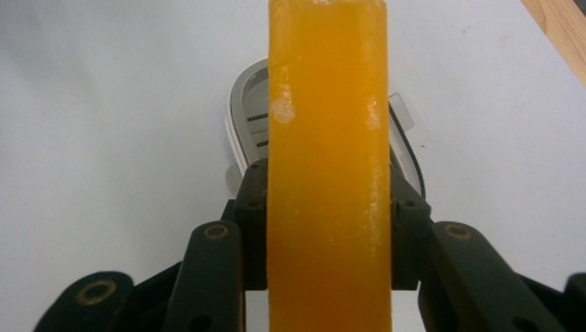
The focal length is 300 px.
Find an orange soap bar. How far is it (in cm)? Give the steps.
Position in the image: (328, 223)
Opposite edges: (270, 166), (389, 166)
Size in pixels = 389 - 270 = 119 px
Actual size ≈ 2.8 cm
Depth = focal length · actual size / size in pixels = 300 · 2.8 / 119 = 7.1 cm
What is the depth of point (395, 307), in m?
0.19
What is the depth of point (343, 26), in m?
0.07
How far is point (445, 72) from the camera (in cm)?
22.6
